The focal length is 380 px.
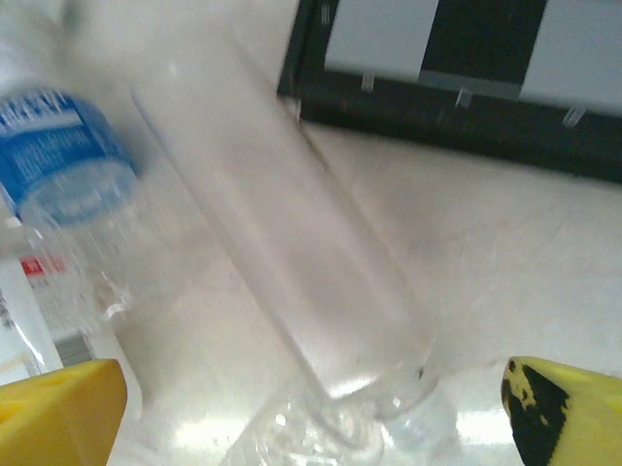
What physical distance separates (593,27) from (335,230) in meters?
0.134

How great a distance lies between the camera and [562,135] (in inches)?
5.64

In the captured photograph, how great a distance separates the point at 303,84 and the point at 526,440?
14.9 centimetres

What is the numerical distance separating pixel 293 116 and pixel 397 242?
9.0 cm

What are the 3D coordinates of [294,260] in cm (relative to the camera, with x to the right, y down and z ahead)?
(-0.6, 1.5, 21.2)

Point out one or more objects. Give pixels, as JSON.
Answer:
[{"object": "clear unlabelled bottle", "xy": [293, 244]}]

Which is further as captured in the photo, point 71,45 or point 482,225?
point 71,45

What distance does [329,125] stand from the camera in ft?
0.672

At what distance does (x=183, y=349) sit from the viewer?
0.229 m

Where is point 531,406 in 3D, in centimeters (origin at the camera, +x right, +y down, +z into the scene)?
(4.9, 3.7, 8.2)

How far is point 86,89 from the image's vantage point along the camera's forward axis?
0.247 meters

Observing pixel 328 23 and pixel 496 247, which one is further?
pixel 496 247

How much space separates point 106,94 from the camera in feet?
0.797

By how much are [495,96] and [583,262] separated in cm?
9.1

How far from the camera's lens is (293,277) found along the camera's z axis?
8.34 inches

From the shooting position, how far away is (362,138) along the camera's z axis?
0.202 metres

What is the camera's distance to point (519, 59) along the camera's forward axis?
5.78 inches

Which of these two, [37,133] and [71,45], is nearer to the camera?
[37,133]
